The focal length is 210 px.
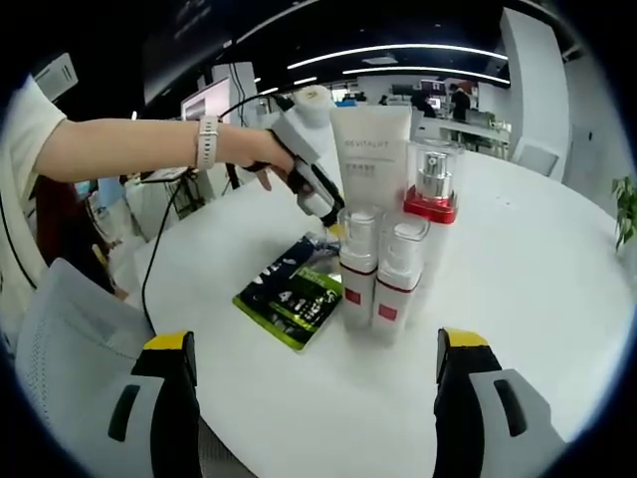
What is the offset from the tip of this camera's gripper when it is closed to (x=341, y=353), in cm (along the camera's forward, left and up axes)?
(4.7, -1.3, -4.9)

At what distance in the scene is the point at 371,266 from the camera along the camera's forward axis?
0.143 m

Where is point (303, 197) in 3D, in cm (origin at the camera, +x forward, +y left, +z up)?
(24.4, 1.4, 5.0)

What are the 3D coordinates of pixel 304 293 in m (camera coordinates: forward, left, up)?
(0.239, 0.013, -0.062)

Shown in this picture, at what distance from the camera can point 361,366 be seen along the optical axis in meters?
0.160

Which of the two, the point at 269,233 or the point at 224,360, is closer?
the point at 224,360

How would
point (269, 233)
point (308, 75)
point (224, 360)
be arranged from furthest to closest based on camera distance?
1. point (308, 75)
2. point (269, 233)
3. point (224, 360)

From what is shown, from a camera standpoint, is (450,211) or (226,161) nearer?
(450,211)

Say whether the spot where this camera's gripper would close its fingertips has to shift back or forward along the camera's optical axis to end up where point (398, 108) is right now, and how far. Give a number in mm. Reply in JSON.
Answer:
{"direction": "back", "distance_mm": 19}

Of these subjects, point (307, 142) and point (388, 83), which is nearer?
point (307, 142)

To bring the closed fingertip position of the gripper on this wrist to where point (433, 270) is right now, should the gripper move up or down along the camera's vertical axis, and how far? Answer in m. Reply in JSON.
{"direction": "up", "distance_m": 0.033}

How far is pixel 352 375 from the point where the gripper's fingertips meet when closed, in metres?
0.071

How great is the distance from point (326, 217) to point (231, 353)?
0.192 metres

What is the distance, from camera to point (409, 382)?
13.7 centimetres

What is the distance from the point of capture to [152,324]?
21.8 cm

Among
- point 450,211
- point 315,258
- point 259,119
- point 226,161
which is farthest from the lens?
point 259,119

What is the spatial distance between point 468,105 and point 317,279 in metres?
3.926

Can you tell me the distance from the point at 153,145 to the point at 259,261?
0.214 meters

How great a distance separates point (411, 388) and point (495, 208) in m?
0.413

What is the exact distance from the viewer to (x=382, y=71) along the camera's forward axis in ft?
11.477

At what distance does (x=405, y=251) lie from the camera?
4.60 inches

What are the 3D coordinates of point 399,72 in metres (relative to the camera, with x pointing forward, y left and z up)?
(3.334, -1.892, 3.771)

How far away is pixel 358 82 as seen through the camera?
3.908m

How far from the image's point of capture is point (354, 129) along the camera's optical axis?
0.132 metres

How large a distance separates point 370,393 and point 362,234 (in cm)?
13.2

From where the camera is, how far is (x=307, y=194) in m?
0.241

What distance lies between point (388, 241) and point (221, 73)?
192.16 inches
